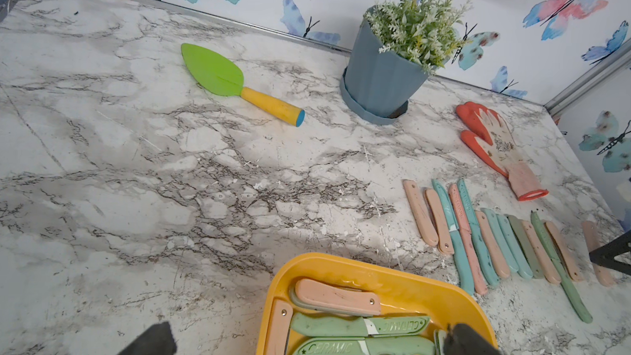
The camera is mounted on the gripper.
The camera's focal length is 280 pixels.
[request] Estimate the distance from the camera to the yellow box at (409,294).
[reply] Roughly 31.0 centimetres.
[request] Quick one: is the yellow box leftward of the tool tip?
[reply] no
